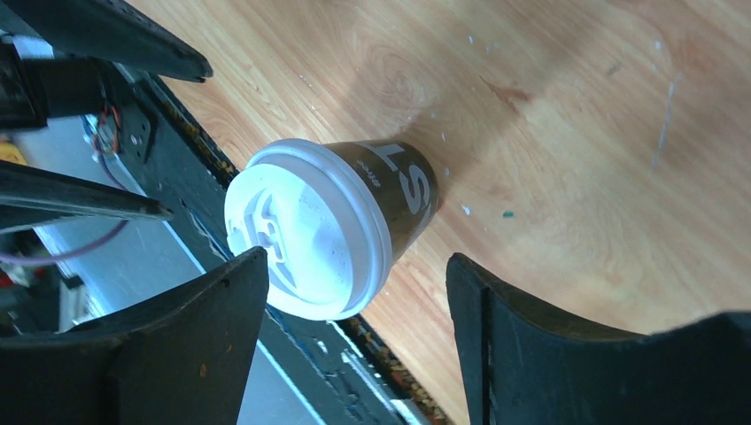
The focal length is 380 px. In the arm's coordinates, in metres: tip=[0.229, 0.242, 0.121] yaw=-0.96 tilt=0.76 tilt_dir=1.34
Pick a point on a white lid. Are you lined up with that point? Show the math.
White lid: at (301, 212)
Spot straight below the gripper: (362, 252)
Offset right in the picture: about -0.025 m
Offset up in the picture: about 0.014 m
Picture right, in the arm's axes = (cos(yaw), sin(yaw)) = (cos(-0.96), sin(-0.96)) = (0.574, -0.819)
Picture up, in the arm's axes = (-sin(yaw), cos(yaw)) = (0.819, 0.574)
Move = offset right * picture right + offset up * picture up = -0.025 * (0.574, -0.819) + 0.014 * (0.819, 0.574) = (-0.003, 0.029) m
New position = tip + move = (0.229, 0.242) + (-0.003, 0.029) = (0.226, 0.271) m
Length of the move = sqrt((-0.003)^2 + 0.029^2) = 0.029 m
Lined up (within 0.02 m)? 0.029 >= 0.02, so no
